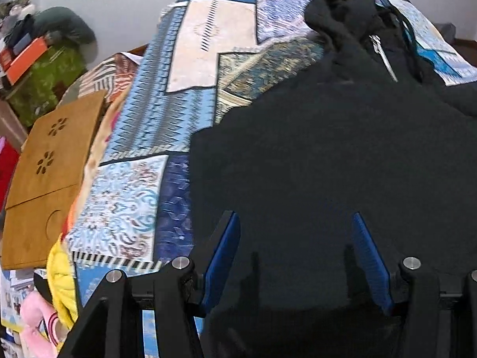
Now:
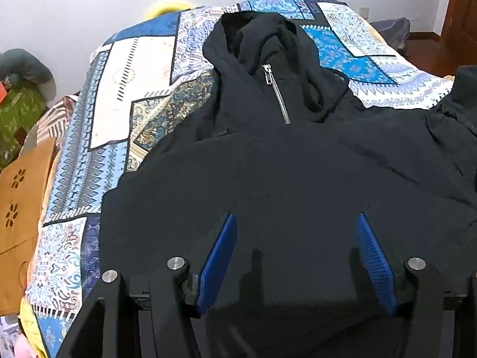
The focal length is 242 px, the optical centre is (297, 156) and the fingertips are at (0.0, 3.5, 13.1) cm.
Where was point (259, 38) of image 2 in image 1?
[369, 13]
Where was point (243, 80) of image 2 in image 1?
[354, 45]
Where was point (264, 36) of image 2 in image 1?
[373, 12]
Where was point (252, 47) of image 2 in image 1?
[359, 20]
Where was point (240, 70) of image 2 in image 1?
[349, 37]
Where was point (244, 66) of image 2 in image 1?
[352, 35]
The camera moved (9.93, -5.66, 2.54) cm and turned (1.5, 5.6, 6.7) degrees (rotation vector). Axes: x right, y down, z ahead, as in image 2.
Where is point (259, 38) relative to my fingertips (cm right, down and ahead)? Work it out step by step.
In image 1: (369, 13)
Lens distortion: too large to triangulate
Depth by eye ≈ 29.9 cm
Right of the camera ≈ -5.2 cm
Down from the camera ≈ -16.0 cm
Offset = (right, down, depth) − fingertips = (-5.2, -16.0, 29.9) − (0.0, 3.5, 13.1) = (-5.2, -19.5, 16.8) cm
Between the fingers? no
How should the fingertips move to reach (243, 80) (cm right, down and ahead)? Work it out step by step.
In image 1: (354, 45)
Lens distortion: too large to triangulate
Depth by eye ≈ 27.8 cm
Right of the camera ≈ -6.6 cm
Down from the camera ≈ -9.2 cm
Offset = (right, down, depth) − fingertips = (-6.6, -9.2, 27.8) − (0.0, 3.5, 13.1) = (-6.6, -12.7, 14.7) cm
Between the fingers? no
